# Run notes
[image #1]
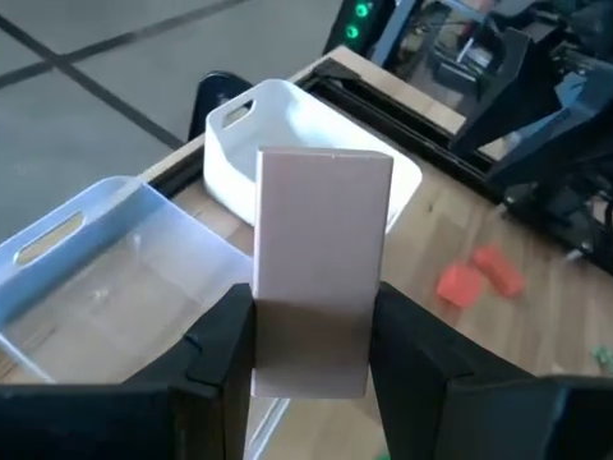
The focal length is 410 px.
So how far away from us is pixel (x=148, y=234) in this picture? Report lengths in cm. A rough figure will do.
37 cm

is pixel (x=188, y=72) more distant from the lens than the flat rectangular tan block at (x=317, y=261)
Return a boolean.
True

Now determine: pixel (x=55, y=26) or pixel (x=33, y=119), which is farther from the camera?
Pixel (x=55, y=26)

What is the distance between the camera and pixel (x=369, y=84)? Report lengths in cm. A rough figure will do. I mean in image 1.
67 cm

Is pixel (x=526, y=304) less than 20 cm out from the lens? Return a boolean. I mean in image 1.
False

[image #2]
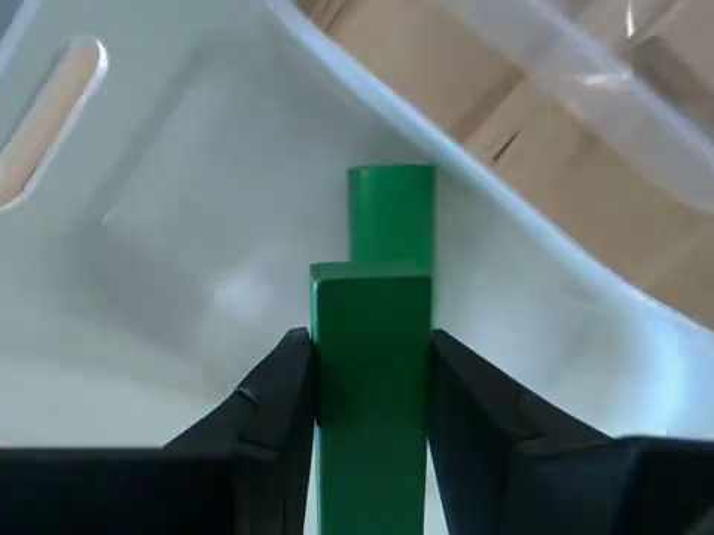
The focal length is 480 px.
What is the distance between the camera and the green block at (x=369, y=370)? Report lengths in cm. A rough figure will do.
9 cm

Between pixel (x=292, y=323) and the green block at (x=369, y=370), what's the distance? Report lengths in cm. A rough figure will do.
11 cm

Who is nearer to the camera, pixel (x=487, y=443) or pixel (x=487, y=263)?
Pixel (x=487, y=443)

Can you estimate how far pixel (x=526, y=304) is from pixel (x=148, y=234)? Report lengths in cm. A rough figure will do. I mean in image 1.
42 cm

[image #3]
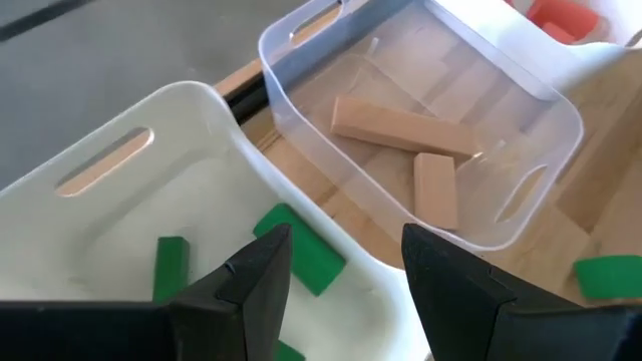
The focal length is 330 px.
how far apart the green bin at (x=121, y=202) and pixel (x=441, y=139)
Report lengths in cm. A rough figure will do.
25 cm

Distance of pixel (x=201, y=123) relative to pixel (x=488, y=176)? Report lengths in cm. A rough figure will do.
24 cm

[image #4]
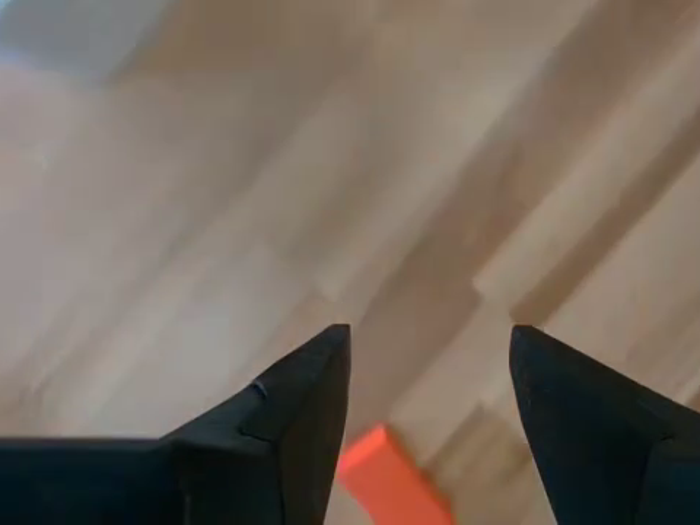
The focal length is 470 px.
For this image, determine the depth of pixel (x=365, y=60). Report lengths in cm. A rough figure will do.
21 cm

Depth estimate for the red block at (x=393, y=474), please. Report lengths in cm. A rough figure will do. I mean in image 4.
22 cm

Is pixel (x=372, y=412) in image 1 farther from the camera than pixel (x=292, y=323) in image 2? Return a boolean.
True

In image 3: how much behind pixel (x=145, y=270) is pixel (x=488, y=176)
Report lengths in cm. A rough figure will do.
7 cm

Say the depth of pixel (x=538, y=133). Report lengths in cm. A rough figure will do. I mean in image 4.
21 cm

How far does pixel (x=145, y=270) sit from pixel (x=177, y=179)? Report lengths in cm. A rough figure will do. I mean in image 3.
7 cm

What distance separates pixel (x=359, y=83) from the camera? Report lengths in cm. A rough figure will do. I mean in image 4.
21 cm

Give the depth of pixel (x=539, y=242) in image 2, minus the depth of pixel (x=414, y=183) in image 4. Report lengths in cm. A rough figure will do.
-3 cm

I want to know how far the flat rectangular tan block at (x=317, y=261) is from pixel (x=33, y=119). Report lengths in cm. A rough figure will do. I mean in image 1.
193 cm

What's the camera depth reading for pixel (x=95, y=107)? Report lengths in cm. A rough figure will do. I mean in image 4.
21 cm

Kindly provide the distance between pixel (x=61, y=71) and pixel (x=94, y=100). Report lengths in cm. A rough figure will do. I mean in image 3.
19 cm

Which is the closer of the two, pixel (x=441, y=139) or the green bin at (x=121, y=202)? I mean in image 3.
The green bin at (x=121, y=202)

